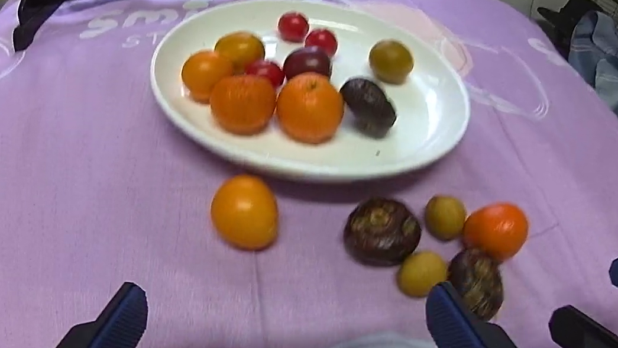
[request] Is it wrong to say the dark brown fruit located at [381, 232] isn't to the left of the smooth round orange fruit located at [243, 102]?
[reply] no
[request] Taking horizontal pixel position as a number rising toward the right, does the dark brown fruit located at [381, 232] score higher than the smooth round orange fruit located at [243, 102]?
[reply] yes
[request] If the image is covered over from the top downward, is the smooth round orange fruit located at [243, 102] hidden before the dark brown fruit located at [381, 232]?
[reply] yes
